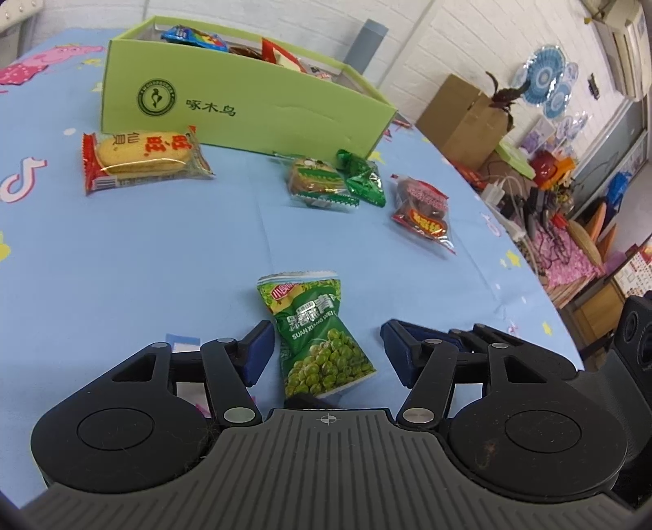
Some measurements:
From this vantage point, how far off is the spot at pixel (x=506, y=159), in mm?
949 mm.
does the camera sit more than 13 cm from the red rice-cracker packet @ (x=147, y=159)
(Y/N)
Y.
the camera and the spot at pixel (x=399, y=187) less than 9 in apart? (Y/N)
N.
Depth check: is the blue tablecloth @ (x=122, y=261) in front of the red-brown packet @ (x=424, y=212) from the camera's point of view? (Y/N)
Y.
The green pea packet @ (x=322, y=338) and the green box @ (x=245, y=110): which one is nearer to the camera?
The green pea packet.
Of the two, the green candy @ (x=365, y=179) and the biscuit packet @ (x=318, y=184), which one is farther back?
The green candy.
